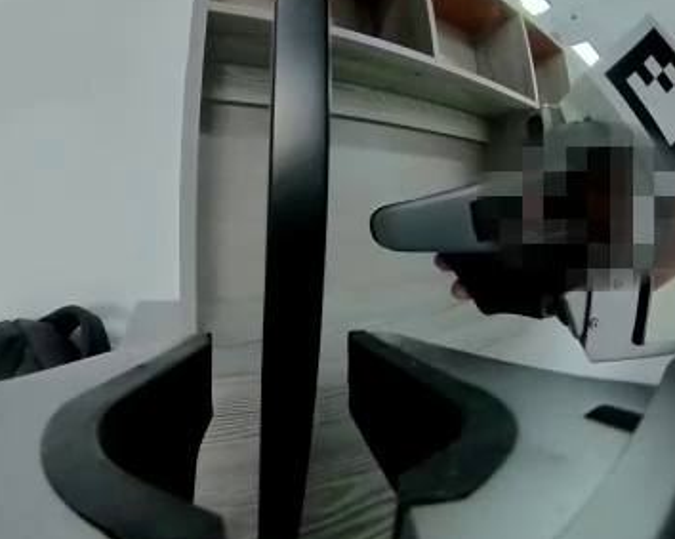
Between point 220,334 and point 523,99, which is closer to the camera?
point 220,334

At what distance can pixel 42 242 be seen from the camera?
25.6 cm

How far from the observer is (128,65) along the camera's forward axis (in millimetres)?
248

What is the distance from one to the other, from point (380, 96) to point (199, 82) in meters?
0.327

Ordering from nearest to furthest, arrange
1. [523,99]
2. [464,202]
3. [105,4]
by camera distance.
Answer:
[464,202] → [105,4] → [523,99]

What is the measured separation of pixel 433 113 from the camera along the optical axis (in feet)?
1.606

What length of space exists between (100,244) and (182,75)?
256 mm

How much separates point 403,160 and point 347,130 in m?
0.124

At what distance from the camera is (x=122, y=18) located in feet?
0.727

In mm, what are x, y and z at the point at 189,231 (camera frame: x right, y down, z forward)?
(-133, -31, 237)

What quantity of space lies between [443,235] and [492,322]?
0.291 m

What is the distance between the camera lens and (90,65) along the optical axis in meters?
0.223

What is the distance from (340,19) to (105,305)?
58.3 cm

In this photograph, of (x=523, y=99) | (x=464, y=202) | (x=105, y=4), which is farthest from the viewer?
(x=523, y=99)

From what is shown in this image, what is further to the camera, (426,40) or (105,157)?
(426,40)

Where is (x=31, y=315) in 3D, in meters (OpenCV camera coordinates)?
(-0.401, 0.091, 0.267)

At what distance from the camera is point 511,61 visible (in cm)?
49.1

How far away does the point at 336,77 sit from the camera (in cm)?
36.8

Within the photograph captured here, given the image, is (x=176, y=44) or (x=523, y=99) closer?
(x=176, y=44)

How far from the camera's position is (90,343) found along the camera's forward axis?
8.95 inches

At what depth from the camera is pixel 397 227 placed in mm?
159

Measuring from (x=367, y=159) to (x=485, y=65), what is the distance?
1.378 feet

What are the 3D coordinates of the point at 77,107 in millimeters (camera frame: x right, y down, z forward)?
(-326, -191, 232)
